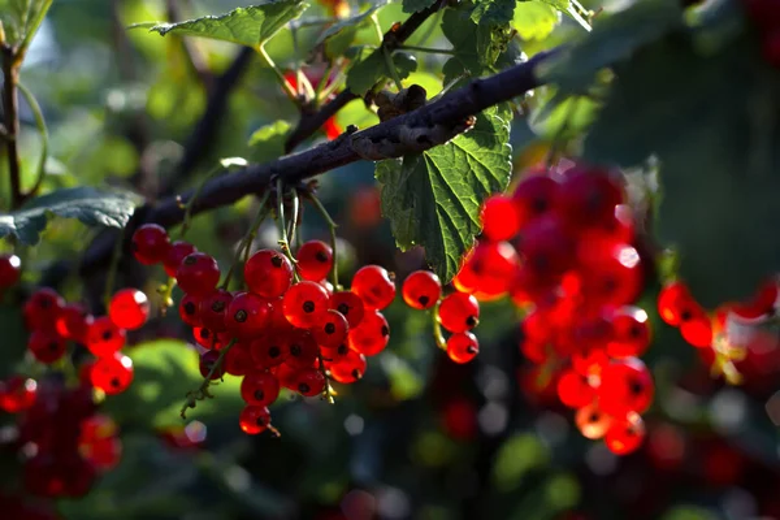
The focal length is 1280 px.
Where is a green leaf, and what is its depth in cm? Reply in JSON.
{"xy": [447, 190], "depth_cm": 24.0}
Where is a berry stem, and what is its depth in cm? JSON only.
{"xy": [332, 238], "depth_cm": 23.8}
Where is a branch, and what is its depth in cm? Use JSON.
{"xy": [338, 151], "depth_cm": 22.3}
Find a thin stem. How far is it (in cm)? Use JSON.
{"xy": [42, 135], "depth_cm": 28.8}
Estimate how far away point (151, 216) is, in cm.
26.8
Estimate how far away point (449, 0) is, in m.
0.239
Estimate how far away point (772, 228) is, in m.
0.167
